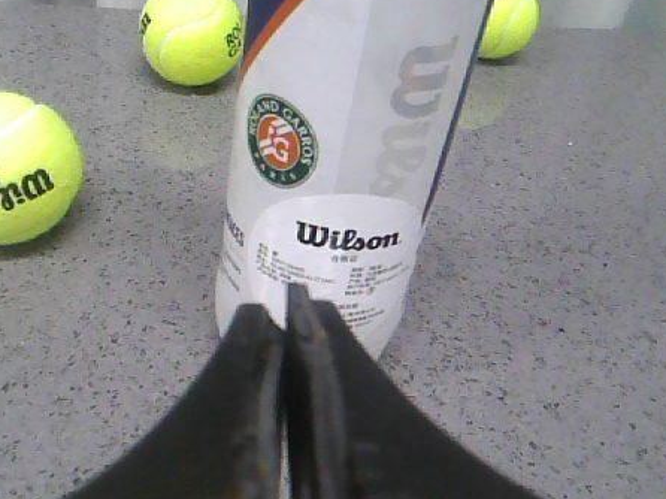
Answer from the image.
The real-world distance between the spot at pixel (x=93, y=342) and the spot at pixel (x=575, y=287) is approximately 9 inches.
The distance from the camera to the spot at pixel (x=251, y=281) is 10 inches.
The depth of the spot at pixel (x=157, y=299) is 13 inches.
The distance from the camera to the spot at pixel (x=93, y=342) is 12 inches.
